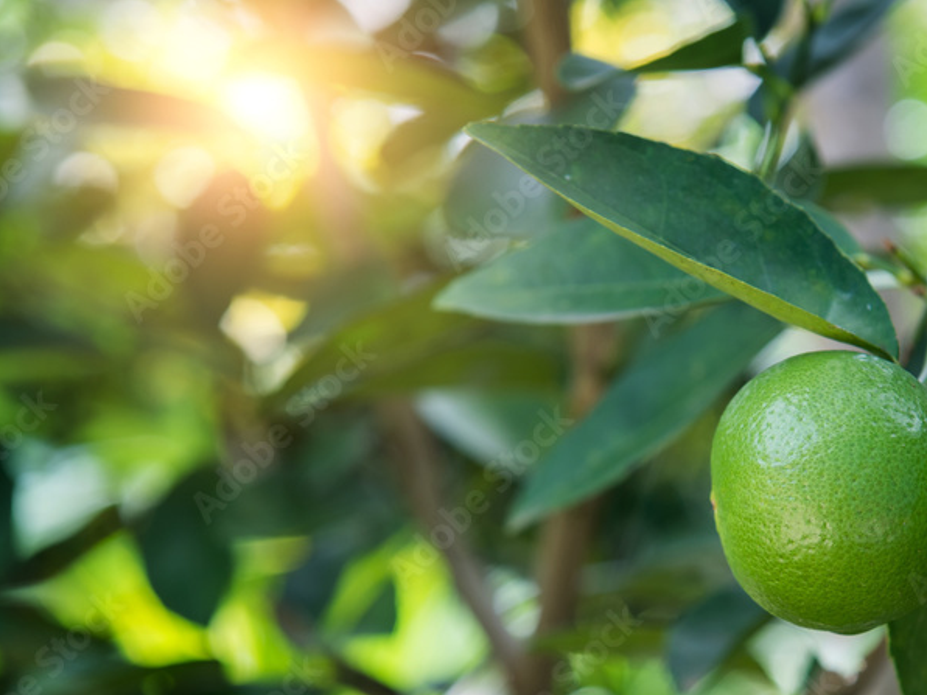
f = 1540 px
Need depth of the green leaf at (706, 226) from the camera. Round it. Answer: 26 centimeters
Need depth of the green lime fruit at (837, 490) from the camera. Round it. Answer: 24 centimeters
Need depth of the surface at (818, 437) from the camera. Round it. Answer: 25 centimeters
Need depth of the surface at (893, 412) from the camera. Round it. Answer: 25 centimeters
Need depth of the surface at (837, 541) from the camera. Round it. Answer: 24 centimeters
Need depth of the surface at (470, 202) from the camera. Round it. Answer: 42 centimeters
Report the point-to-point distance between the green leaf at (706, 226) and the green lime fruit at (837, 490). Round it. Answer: 5 centimeters
